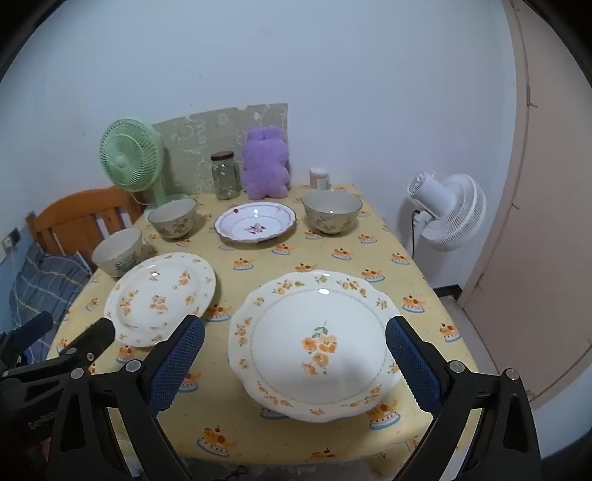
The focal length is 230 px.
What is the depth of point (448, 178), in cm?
64.7
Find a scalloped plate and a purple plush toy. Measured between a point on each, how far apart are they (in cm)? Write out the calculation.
Scalloped plate: pixel (309, 353), depth ~ 25.7 cm
Purple plush toy: pixel (266, 176), depth ~ 60.4 cm
Difference across the image ~ 34.8 cm
Depth difference = 60.4 - 25.7 = 34.7 cm
Distance = sqrt(difference across the image**2 + depth difference**2) = sqrt(34.8**2 + 34.7**2) = 49.1 cm
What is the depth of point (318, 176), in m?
0.638
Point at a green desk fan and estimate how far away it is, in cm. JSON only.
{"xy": [132, 152], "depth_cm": 41.6}
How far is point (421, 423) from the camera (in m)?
0.168
